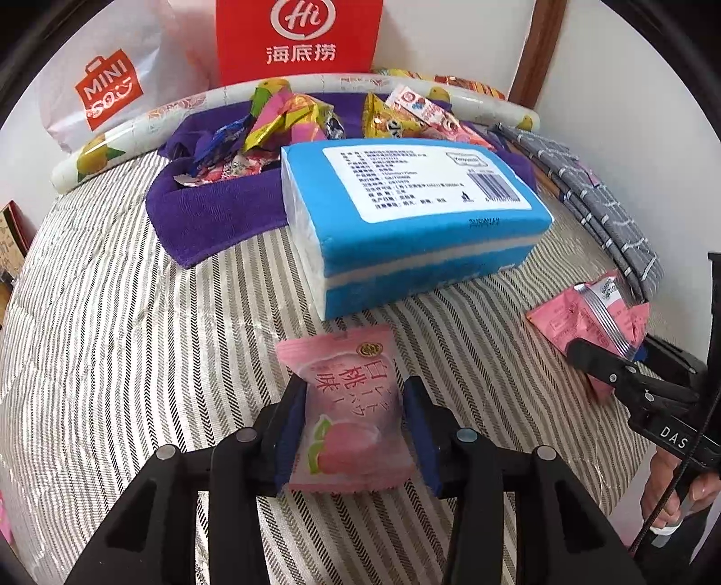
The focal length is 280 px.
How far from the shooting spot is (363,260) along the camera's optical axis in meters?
0.110

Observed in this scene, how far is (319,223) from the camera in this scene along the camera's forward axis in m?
0.103

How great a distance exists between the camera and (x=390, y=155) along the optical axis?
0.133 meters

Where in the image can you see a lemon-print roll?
(134, 134)

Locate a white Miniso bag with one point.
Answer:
[104,85]

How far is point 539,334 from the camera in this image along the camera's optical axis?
157 millimetres

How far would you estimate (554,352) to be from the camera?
15.1cm

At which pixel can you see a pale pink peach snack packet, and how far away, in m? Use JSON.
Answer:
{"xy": [347, 413], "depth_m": 0.101}

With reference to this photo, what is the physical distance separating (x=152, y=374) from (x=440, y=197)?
0.172 m

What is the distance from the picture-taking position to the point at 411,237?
110 millimetres

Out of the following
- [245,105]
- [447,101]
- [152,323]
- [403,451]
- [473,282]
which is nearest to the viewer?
[403,451]

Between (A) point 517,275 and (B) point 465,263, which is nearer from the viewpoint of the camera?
(B) point 465,263

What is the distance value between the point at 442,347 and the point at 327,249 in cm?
8.3

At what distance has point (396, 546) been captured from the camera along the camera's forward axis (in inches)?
3.53

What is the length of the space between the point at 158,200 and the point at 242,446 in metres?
0.153

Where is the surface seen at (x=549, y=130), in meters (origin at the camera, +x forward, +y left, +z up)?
(0.461, -0.500, 0.470)

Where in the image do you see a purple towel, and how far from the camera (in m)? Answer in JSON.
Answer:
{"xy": [216, 216], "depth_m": 0.146}

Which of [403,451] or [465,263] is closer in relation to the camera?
[403,451]

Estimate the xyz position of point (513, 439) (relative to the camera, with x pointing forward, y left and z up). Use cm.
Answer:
(12.0, -8.4, -6.8)

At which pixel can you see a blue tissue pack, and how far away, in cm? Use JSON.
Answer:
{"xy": [405, 216], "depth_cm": 10.9}

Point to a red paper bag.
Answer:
[297,40]

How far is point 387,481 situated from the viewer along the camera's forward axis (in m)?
0.096

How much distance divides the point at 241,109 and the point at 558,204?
1.343 ft
